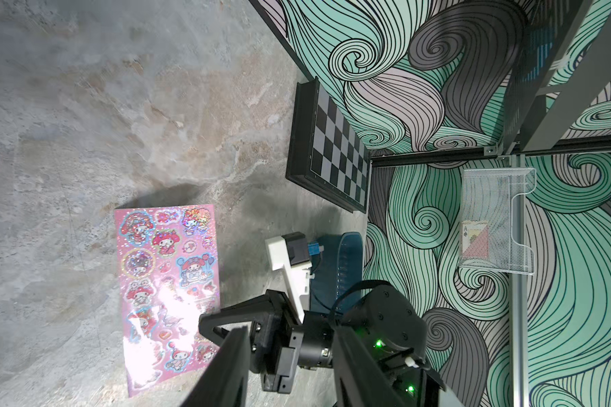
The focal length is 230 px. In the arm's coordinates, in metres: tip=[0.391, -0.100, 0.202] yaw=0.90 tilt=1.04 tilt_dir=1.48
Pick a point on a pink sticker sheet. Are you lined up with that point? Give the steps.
Pink sticker sheet: pixel (168, 257)
Spot straight below the gripper: (121, 272)
Offset right in the picture: about 0.034 m
Offset up in the picture: about 0.008 m
Picture right, in the arm's axes = (cos(yaw), sin(yaw)) = (cos(0.90), sin(0.90)) = (0.622, 0.783)
Picture up, in the arm's axes = (-sin(yaw), cos(yaw)) = (-0.783, 0.622)
Move = offset right * picture right + offset up * picture up = 0.034 * (0.622, 0.783) + 0.008 * (-0.783, 0.622) = (0.015, 0.032) m
Goal = tip + move = (0.391, -0.100) + (0.015, 0.032) = (0.406, -0.068) m
Length of the move = sqrt(0.015^2 + 0.032^2) = 0.035 m
Lined up (within 0.02 m)? 0.035 >= 0.02, so no
